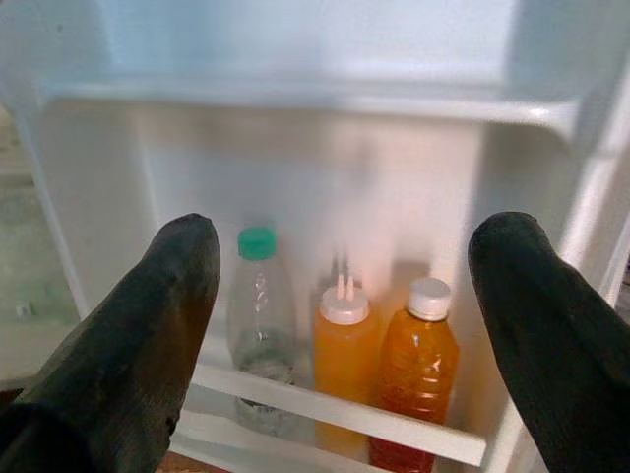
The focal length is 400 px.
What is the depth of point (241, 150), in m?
0.29
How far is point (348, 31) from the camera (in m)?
0.23
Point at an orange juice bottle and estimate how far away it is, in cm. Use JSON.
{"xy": [418, 352], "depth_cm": 25.5}
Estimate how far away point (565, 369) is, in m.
0.06
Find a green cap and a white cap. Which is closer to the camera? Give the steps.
Green cap: at (257, 240), depth ≈ 29.1 cm
White cap: at (429, 293), depth ≈ 25.0 cm
Compare the depths: 25.0 < 29.1
Closer to the camera: white cap
